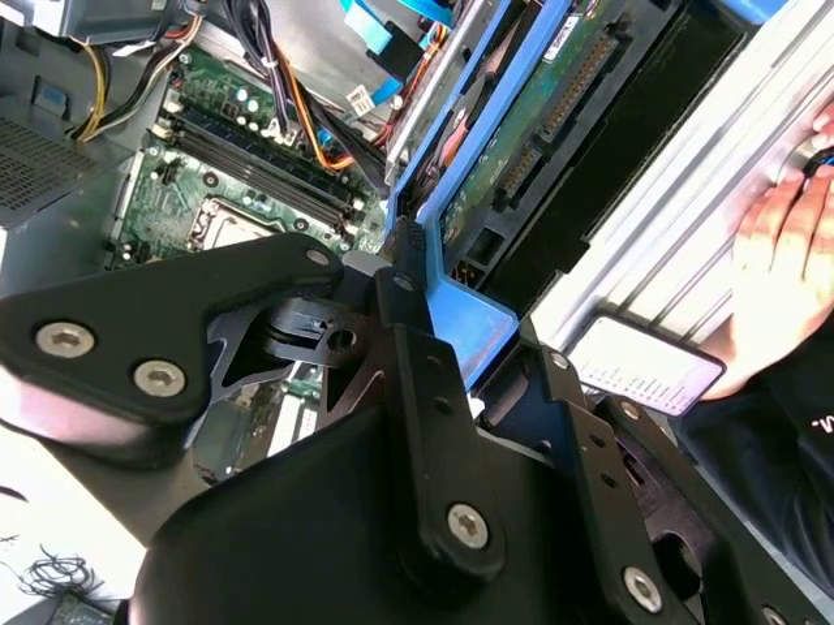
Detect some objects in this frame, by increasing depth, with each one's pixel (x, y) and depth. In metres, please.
1. green circuit board: [567, 50]; 0.119 m
2. black cable bundle: [250, 20]; 0.286 m
3. black cable bundle: [163, 57]; 0.343 m
4. green circuit board: [224, 87]; 0.360 m
5. green circuit board: [171, 189]; 0.396 m
6. smartphone: [615, 356]; 0.495 m
7. green circuit board: [309, 386]; 0.498 m

